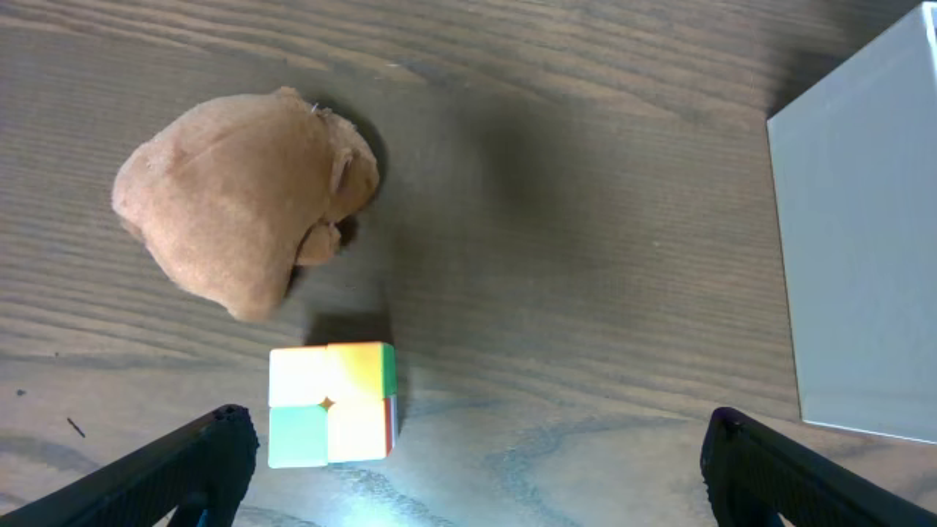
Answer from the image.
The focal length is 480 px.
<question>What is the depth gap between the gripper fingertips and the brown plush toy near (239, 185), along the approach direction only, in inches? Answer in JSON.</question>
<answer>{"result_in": 4.4}</answer>
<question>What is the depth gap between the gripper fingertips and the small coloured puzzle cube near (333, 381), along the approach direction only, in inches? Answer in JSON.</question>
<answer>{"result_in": 3.6}</answer>
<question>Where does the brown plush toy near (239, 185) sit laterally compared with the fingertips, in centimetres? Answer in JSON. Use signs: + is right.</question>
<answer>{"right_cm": -9.2}</answer>
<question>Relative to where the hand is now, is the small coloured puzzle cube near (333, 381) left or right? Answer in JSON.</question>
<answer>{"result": "left"}</answer>
